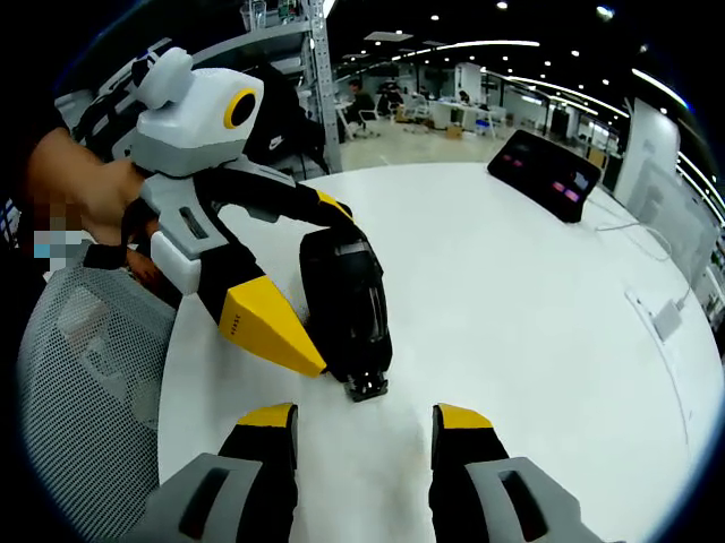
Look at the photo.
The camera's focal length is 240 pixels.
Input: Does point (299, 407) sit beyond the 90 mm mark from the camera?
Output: yes
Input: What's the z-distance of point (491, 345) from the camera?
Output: 174 mm.
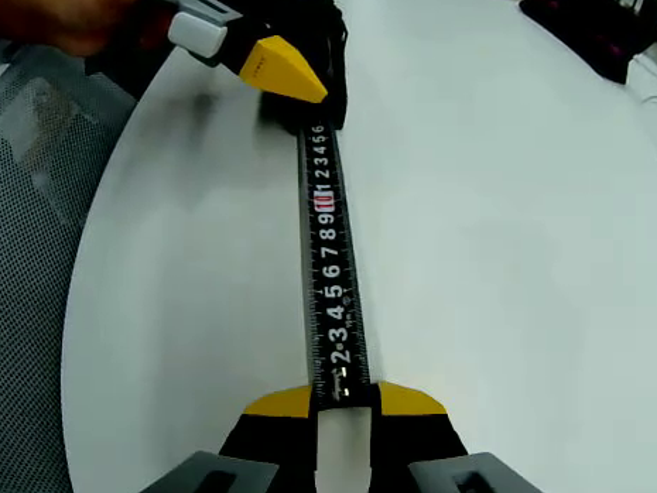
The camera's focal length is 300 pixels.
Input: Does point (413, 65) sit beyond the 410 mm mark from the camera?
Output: no
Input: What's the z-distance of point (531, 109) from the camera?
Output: 187 mm.
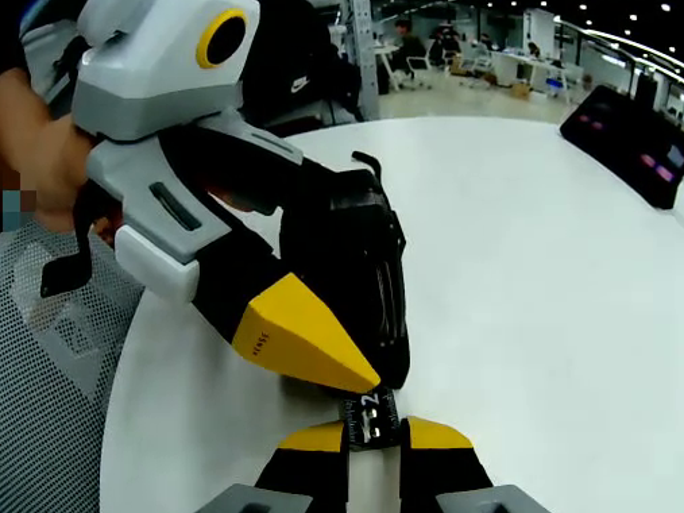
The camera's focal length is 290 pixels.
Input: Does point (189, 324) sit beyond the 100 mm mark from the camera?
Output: yes
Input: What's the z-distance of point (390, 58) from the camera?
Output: 3638 mm.
